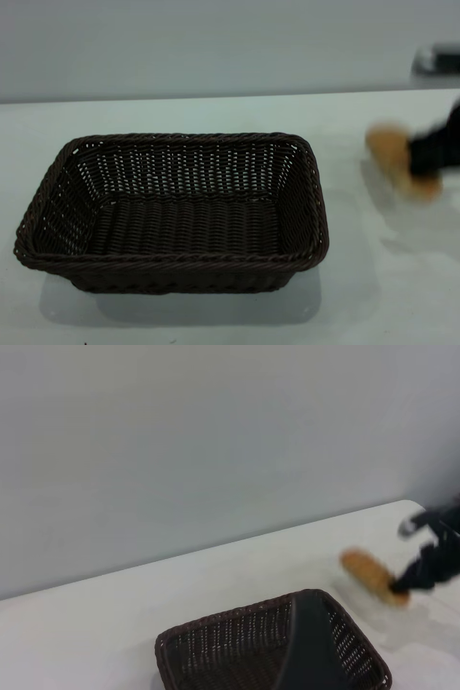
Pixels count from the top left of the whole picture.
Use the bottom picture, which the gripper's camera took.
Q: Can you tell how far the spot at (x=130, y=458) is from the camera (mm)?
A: It's 752 millimeters away.
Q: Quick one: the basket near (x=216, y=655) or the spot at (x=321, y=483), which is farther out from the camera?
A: It's the spot at (x=321, y=483).
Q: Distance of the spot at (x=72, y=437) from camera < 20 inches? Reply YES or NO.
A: NO
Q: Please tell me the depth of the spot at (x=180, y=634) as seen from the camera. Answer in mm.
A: About 652 millimeters.
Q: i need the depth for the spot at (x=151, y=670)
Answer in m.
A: About 0.71 meters from the camera.
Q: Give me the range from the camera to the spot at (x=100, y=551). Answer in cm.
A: Somewhere near 85 centimeters.
